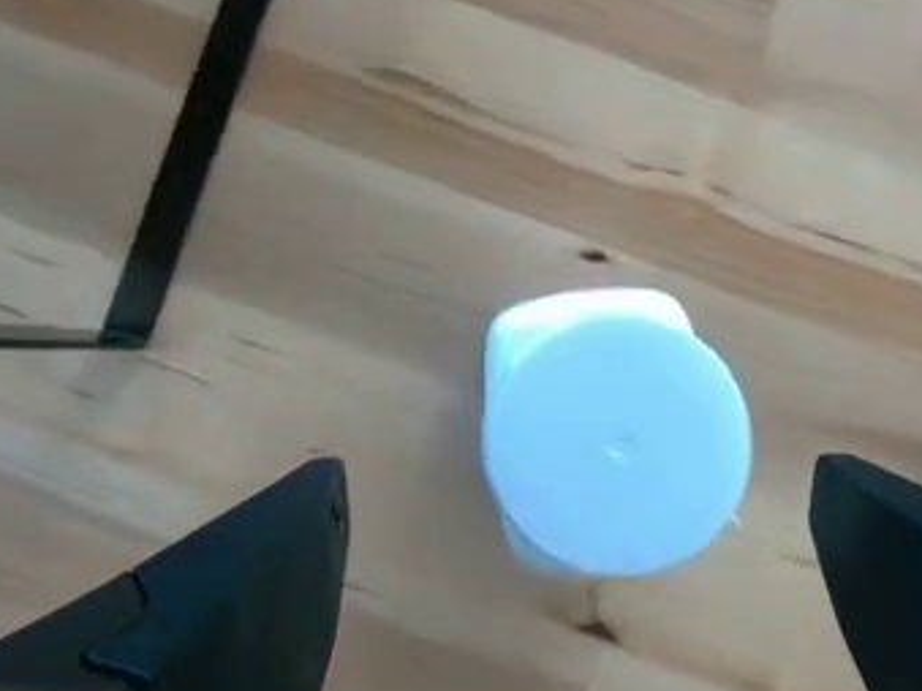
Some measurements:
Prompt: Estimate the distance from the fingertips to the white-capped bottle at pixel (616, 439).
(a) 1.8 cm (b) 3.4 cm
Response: a

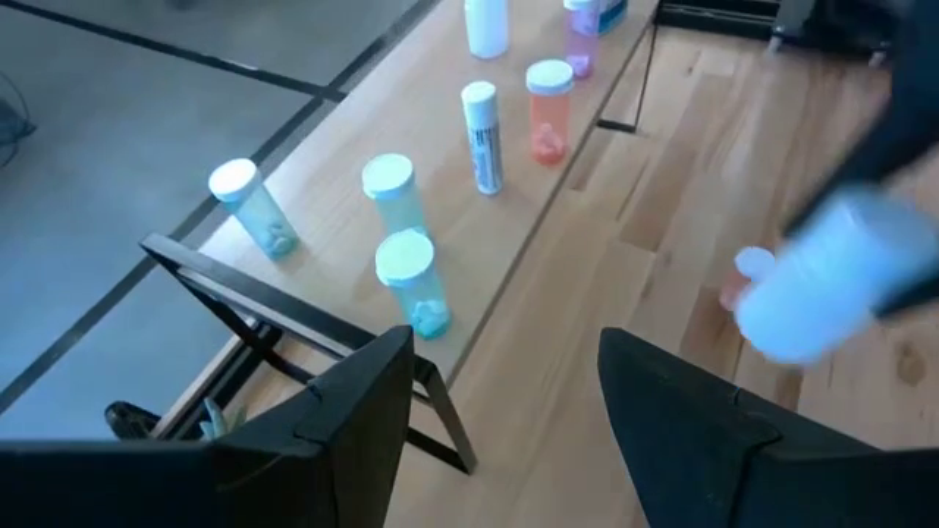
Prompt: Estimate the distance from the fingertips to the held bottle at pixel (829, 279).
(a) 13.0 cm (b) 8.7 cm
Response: b

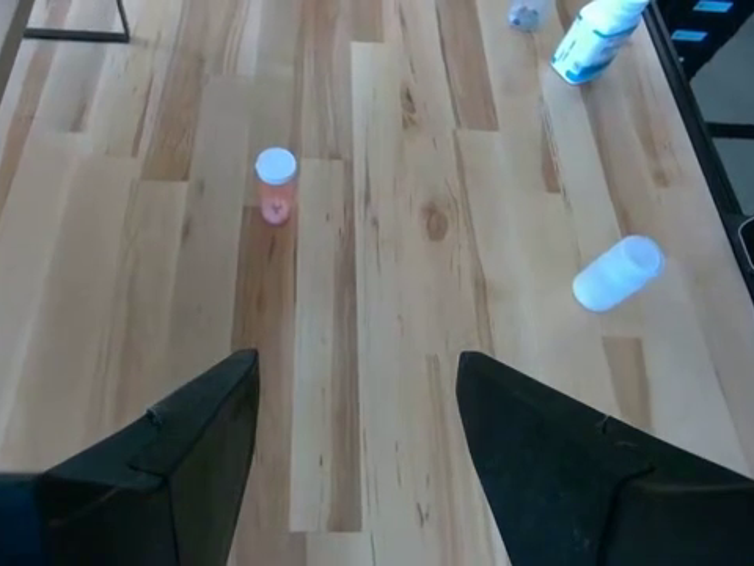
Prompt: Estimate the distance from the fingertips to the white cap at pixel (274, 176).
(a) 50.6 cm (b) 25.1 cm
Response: b

